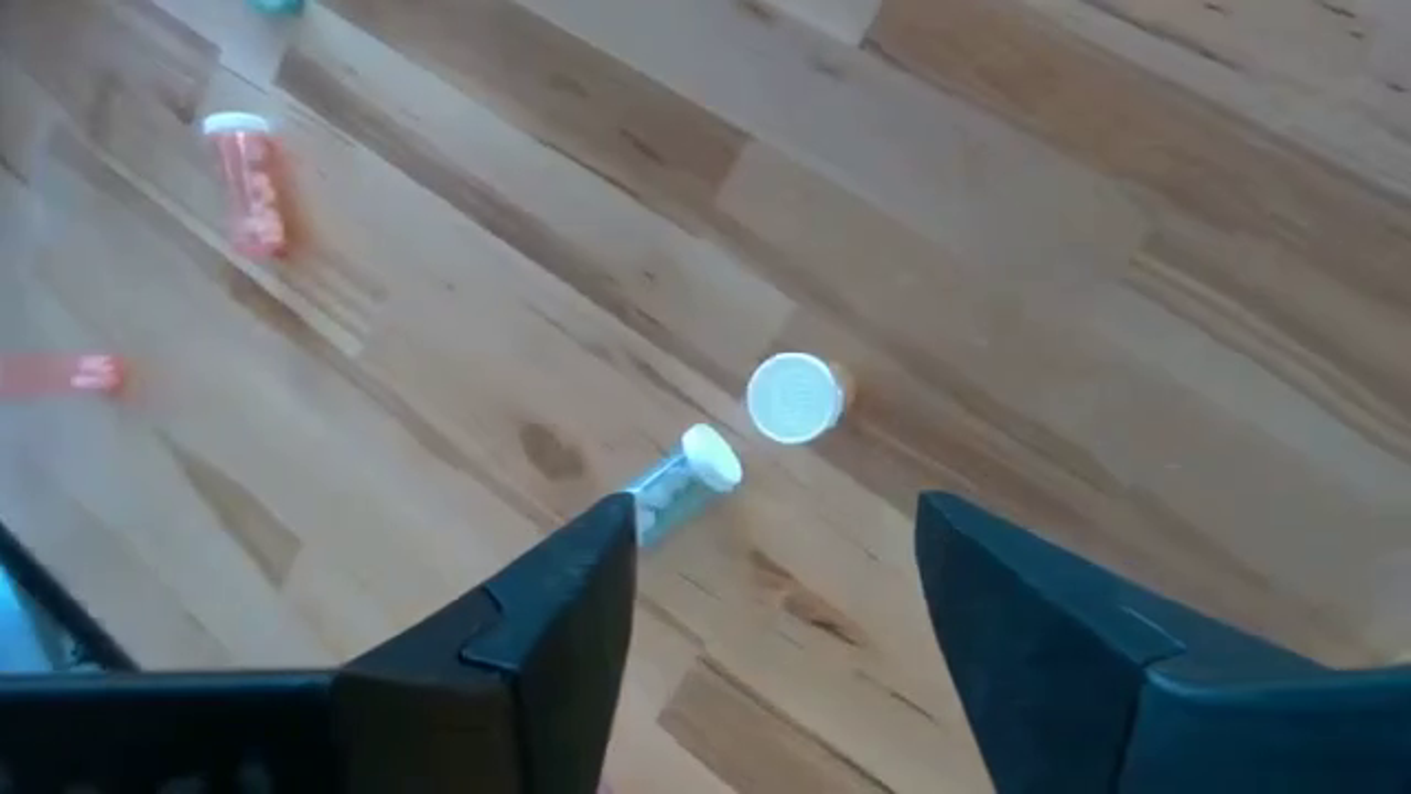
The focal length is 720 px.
Question: Edge to edge, how wide is the white cap seen at (796, 398)?
Answer: 1.1 in

Question: Camera-to-white cap seen at (796, 398) range?
A. 5.6 in B. 8.2 in
Answer: B

Question: So how far away from us is the pink bottle seen at (237, 131) in this picture?
A. 13.1 in B. 19.4 in C. 28.7 in
Answer: A

